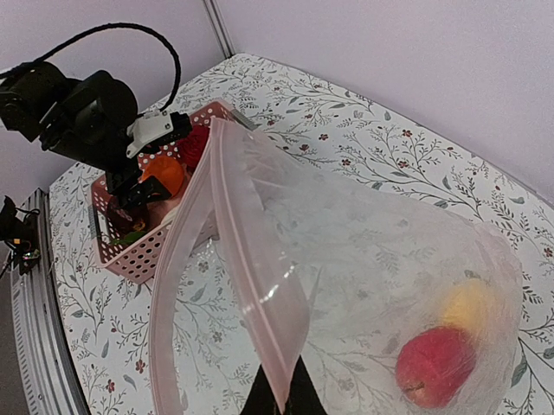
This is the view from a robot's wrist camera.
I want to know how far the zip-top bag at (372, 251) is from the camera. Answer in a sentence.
In camera coordinates, the zip-top bag at (372, 251) has a depth of 13.5 in.

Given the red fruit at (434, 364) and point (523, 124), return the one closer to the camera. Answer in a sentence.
Looking at the red fruit at (434, 364) and point (523, 124), what sits nearer the lens is the red fruit at (434, 364).

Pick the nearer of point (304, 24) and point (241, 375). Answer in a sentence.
Looking at point (304, 24) and point (241, 375), the camera sits closer to point (241, 375).

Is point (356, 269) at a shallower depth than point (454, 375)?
no

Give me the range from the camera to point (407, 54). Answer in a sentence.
In camera coordinates, point (407, 54) has a depth of 16.0 in.

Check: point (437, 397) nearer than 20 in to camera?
yes

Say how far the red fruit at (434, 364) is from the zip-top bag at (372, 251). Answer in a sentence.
The distance from the red fruit at (434, 364) to the zip-top bag at (372, 251) is 6.2 in.

